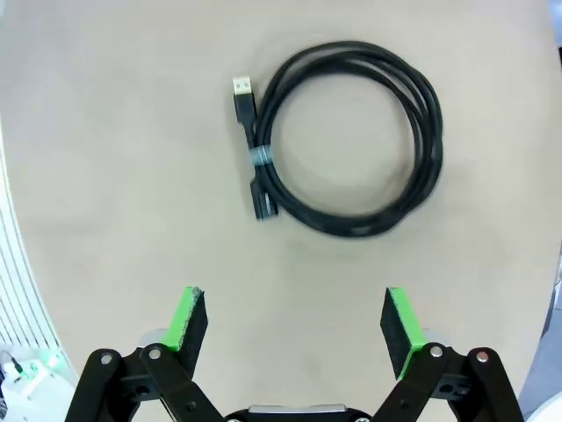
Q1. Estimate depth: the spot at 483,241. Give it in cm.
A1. 26.5 cm

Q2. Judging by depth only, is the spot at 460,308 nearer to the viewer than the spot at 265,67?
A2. No

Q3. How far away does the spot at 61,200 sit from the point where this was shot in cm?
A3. 24.1 cm

